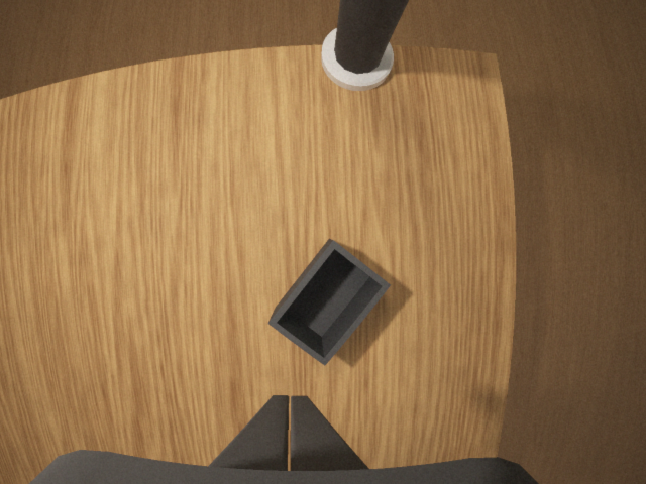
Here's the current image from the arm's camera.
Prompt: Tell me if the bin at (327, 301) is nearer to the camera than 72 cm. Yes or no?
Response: yes

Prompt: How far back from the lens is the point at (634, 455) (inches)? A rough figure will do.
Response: 53 in

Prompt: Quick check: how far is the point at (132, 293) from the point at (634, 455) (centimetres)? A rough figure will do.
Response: 242 cm

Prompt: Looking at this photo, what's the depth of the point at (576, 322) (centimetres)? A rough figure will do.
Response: 131 cm

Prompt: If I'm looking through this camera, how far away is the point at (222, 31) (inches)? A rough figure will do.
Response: 48 in

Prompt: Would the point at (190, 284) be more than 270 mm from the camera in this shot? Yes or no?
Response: yes

